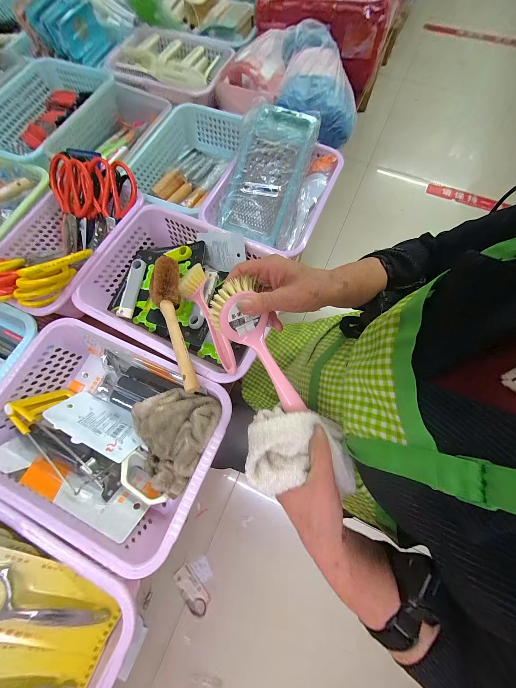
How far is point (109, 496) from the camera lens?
1.125ft

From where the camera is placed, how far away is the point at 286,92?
52.2 cm

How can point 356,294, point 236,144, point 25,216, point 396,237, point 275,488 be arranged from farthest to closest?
1. point 396,237
2. point 236,144
3. point 25,216
4. point 356,294
5. point 275,488

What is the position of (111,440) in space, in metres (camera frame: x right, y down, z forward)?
(-0.233, 0.154, 0.369)

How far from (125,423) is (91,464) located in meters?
0.070

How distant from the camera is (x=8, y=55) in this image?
2.134ft

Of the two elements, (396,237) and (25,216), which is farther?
(396,237)

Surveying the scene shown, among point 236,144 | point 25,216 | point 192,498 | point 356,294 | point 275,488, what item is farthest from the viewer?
point 236,144

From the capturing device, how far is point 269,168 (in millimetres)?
466

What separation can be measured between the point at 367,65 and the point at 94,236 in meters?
0.830

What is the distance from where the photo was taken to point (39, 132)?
61.9 centimetres

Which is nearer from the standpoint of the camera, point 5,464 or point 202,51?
point 5,464

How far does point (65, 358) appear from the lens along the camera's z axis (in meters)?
0.417

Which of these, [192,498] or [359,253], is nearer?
[192,498]

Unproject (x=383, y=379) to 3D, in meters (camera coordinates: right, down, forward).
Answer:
(0.110, 0.031, 0.203)

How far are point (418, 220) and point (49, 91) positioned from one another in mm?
1727

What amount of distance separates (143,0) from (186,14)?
0.116 m

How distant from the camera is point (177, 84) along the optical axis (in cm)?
59.3

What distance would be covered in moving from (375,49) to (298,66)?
260 mm

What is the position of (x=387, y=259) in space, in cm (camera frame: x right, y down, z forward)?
(16.5, -10.8, 29.5)

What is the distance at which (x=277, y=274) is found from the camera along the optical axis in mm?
247

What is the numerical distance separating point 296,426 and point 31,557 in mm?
373

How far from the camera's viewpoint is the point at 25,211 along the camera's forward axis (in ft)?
1.568
